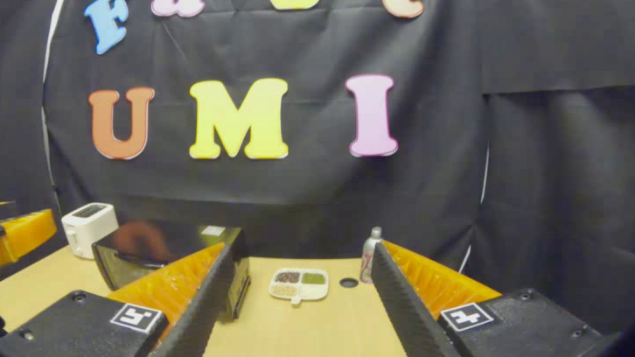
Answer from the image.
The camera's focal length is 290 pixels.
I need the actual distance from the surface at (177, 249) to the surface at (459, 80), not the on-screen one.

100.9 centimetres

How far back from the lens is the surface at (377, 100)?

83.1 centimetres

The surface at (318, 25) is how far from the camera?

79.9 centimetres

